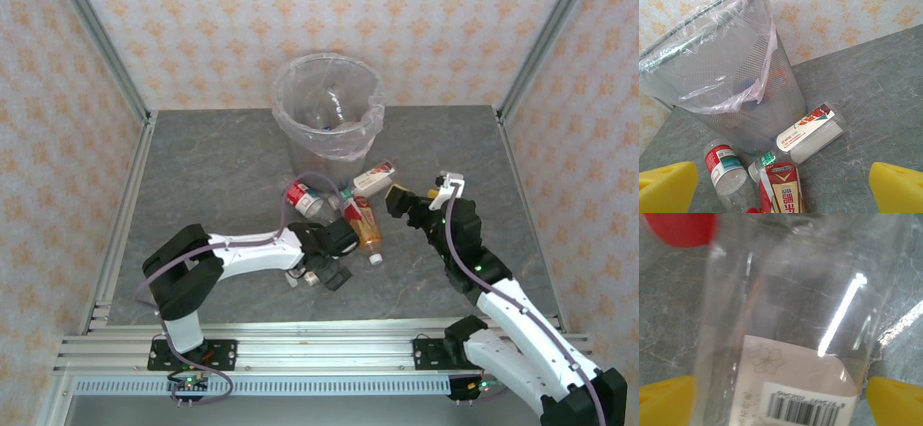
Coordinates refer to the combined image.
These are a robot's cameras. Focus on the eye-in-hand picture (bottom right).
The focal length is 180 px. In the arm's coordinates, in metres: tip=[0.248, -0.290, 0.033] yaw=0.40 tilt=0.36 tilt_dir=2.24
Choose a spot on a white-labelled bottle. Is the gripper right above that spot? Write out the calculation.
White-labelled bottle: pixel (785, 324)
Spot straight below the gripper: (784, 368)
Gap right in the picture ~ 0.001 m
Gap up in the picture ~ 0.030 m
Picture right, in the arm's axes = (cos(yaw), sin(yaw)) = (cos(0.40), sin(0.40)) = (0.921, 0.389)
Picture up, in the arm's axes = (-sin(yaw), cos(yaw)) = (-0.389, 0.921)
Move = gap right * picture right + gap up * picture up = 0.001 * (0.921, 0.389) + 0.030 * (-0.389, 0.921) = (-0.011, 0.028) m
New position = tip + move = (0.248, -0.290) + (-0.011, 0.028) = (0.237, -0.262) m
Distance to move = sqrt((-0.011)**2 + 0.028**2) = 0.030 m
Lined up (within 0.02 m)? 0.030 >= 0.02, so no
